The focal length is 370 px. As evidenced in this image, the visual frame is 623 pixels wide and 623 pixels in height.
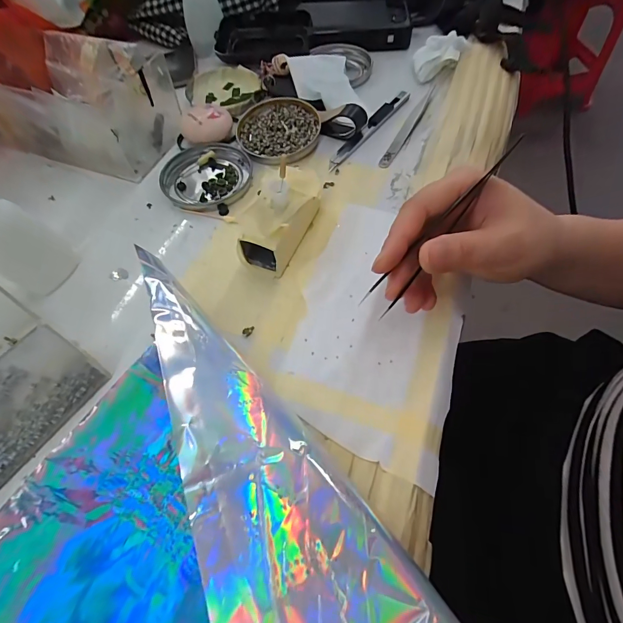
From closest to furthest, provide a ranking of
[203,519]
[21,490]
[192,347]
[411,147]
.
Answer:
1. [203,519]
2. [192,347]
3. [21,490]
4. [411,147]

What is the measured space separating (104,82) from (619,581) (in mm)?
553

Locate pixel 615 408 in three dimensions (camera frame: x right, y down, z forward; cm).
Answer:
(23.0, 7.3, 28.1)

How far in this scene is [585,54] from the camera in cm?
149.9

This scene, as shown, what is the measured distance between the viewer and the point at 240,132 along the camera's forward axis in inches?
14.13

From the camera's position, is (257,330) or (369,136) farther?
(369,136)

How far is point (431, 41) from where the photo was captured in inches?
15.91

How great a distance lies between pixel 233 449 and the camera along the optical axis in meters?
0.162

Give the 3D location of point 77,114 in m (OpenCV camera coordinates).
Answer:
(-0.182, -0.154, 0.288)

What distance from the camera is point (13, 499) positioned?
0.682 feet

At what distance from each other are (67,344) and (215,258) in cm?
11.8

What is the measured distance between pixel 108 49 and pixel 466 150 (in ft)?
1.091

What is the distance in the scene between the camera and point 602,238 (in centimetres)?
26.4

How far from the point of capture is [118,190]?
0.336 metres

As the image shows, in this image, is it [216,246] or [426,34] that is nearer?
[216,246]

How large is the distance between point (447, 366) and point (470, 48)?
0.378 metres

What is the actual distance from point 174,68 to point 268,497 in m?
0.466

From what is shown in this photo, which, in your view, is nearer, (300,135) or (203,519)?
(203,519)

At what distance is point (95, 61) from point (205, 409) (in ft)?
1.134

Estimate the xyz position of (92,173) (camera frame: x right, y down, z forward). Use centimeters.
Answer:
(-20.5, -12.9, 34.6)

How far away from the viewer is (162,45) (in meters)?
0.458

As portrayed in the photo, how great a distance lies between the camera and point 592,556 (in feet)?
0.814

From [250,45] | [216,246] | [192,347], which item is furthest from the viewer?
[250,45]
